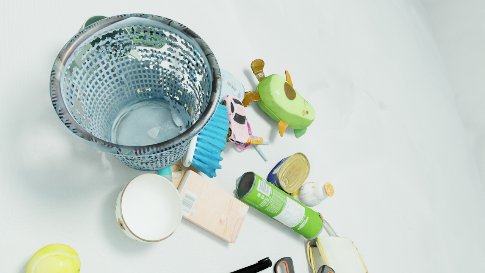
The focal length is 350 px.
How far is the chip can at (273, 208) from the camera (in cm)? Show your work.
Edges: (237, 180), (320, 232)
Real size across the view ≈ 22.7 cm
Apparent size = √((320 − 237)² + (232 − 180)²) = 98 px
Distance = focal length × real size ÷ apparent size = 350 × 22.7 ÷ 98 = 81.1 cm
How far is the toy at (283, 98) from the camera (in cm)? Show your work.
Edges: (250, 66), (314, 119)
Real size across the view ≈ 22.6 cm
Apparent size = √((314 − 250)² + (119 − 66)²) = 83 px
Distance = focal length × real size ÷ apparent size = 350 × 22.6 ÷ 83 = 95.3 cm
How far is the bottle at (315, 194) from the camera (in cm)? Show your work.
Edges: (298, 201), (329, 182)
Real size across the view ≈ 9.1 cm
Apparent size = √((329 − 298)² + (201 − 182)²) = 36 px
Distance = focal length × real size ÷ apparent size = 350 × 9.1 ÷ 36 = 88.5 cm
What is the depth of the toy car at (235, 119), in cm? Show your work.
Edges: (232, 95), (239, 144)
Real size across the view ≈ 11.2 cm
Apparent size = √((239 − 232)² + (144 − 95)²) = 49 px
Distance = focal length × real size ÷ apparent size = 350 × 11.2 ÷ 49 = 80.0 cm
